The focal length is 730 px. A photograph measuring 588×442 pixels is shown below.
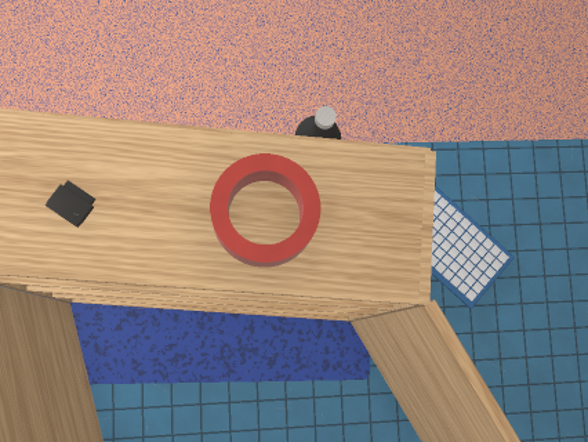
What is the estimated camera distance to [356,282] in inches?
30.63

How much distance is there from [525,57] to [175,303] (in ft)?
5.208

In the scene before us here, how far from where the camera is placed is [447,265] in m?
1.337

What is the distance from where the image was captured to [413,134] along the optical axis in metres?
2.219

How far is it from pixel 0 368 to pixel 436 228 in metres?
0.799

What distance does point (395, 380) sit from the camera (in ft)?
3.959

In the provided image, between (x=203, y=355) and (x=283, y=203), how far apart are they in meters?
0.591

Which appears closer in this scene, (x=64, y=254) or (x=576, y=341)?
(x=64, y=254)

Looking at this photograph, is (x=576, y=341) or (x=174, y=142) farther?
(x=576, y=341)

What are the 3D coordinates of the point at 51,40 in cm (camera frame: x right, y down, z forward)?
(-70.9, -52.8, 219.1)

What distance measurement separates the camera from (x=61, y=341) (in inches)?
45.61

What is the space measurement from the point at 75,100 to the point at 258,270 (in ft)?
5.147

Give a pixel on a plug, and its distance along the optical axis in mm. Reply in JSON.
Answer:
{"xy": [71, 203], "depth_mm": 763}

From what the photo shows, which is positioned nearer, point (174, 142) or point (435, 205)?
point (174, 142)

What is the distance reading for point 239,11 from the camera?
7.371ft

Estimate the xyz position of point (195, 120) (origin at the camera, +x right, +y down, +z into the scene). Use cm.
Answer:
(-29.0, -29.5, 218.0)

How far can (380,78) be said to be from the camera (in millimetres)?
2242

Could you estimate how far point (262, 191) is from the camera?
31.01 inches
